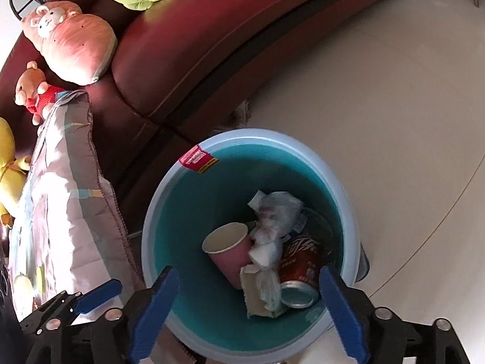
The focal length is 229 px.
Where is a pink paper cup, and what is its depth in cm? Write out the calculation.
Pixel: (228, 252)
Edge pixels: (217, 267), (250, 240)
Apparent size = sqrt((250 - 217)^2 + (267 - 240)^2) = 43 px
Real size ≈ 6.0 cm
Distance from the camera = focal length * real size / apparent size = 229 * 6.0 / 43 = 32.0 cm
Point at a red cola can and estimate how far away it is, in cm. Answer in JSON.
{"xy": [299, 271], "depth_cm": 26.8}
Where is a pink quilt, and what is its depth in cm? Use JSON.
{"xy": [63, 201], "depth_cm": 25.2}
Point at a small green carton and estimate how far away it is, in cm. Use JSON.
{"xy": [258, 289], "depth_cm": 27.3}
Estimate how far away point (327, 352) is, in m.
0.512
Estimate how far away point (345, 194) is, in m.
0.169
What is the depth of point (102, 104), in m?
0.444
